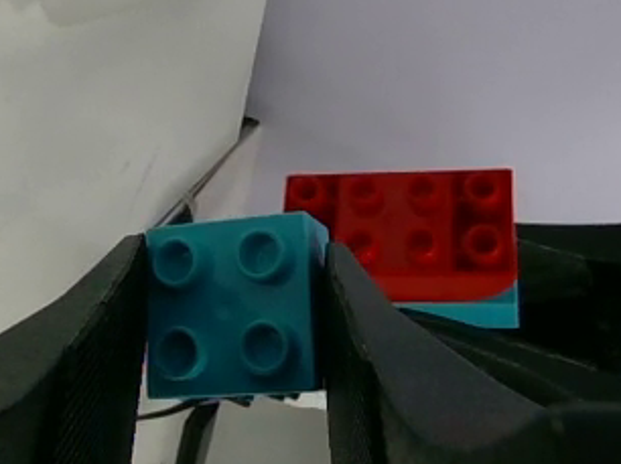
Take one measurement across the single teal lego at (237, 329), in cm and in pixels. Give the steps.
True span ≈ 3.0 cm
Edges: (237, 219), (237, 398)
Span in the image = 398 - 219 = 179 px
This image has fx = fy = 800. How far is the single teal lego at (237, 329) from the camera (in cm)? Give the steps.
Distance from the camera = focal length · true span / span in the image = 800 · 3.0 / 179 = 13.4 cm
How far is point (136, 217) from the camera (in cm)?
62.7
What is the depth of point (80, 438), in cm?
9.1
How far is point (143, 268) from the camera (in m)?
0.13
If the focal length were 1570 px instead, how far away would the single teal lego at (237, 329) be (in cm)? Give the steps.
Distance from the camera = focal length · true span / span in the image = 1570 · 3.0 / 179 = 26.3 cm
